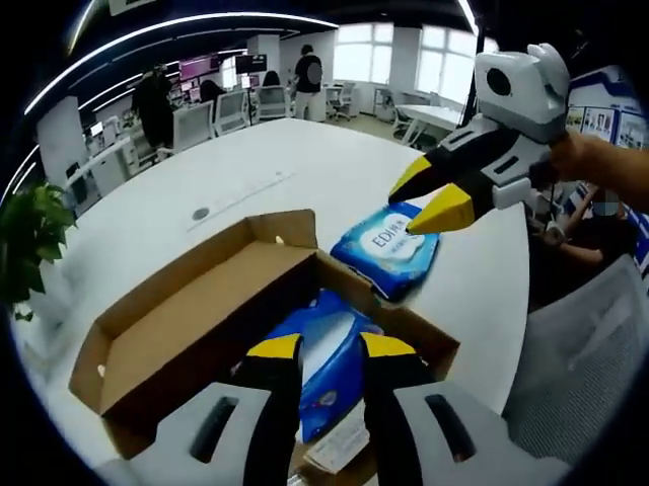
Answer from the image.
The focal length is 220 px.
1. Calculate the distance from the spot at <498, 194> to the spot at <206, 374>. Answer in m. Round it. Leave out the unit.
0.27
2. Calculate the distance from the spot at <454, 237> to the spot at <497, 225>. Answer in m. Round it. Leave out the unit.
0.16
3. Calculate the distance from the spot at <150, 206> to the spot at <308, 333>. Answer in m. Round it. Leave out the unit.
0.54
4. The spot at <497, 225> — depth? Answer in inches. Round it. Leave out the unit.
15
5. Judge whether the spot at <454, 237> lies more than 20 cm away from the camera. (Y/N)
Y.
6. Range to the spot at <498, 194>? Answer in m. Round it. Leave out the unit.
0.10
